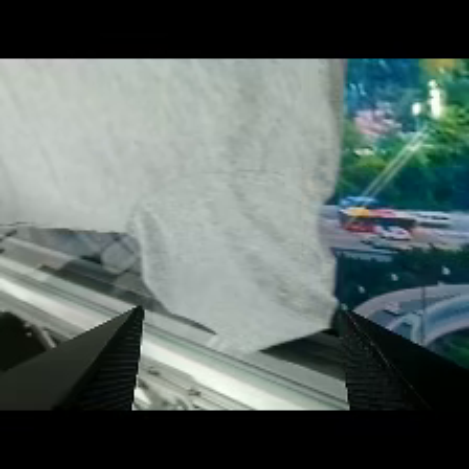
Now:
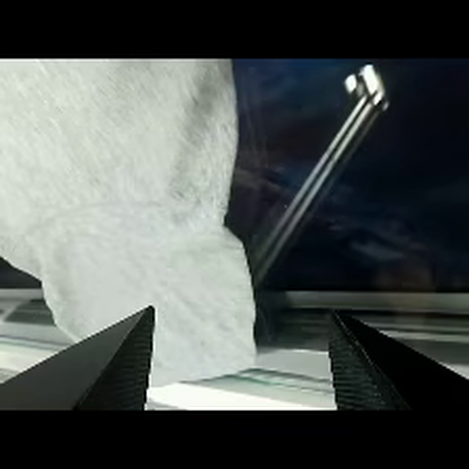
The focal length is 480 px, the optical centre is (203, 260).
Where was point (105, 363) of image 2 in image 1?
on the gripper
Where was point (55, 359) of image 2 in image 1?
on the gripper
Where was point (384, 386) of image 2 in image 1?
on the gripper
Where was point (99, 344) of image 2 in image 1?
on the gripper
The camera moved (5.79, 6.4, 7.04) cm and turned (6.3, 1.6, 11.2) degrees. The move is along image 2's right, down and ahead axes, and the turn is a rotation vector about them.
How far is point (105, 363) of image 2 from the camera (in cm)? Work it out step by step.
Same point in image 1: it moves with the camera, so can't triangulate
Depth by eye ≈ 13.6 cm
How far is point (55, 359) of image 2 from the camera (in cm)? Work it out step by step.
Same point in image 1: it moves with the camera, so can't triangulate
Depth by eye ≈ 12.8 cm
